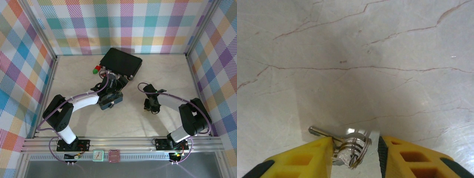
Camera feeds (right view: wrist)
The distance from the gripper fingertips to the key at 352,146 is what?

Approx. 0.3 centimeters.

